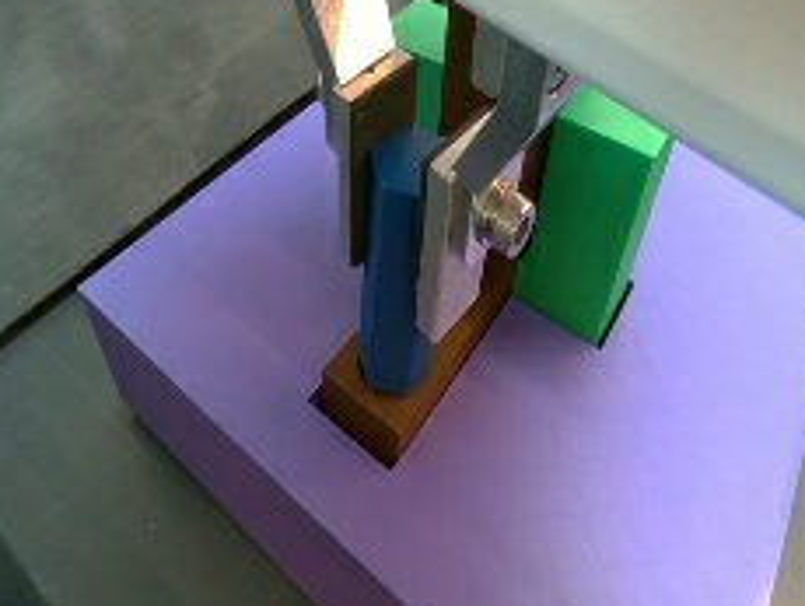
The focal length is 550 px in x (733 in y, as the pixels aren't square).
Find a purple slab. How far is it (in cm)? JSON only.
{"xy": [568, 572], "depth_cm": 14.7}
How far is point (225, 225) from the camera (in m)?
0.226
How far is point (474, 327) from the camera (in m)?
0.185
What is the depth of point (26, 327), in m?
0.276
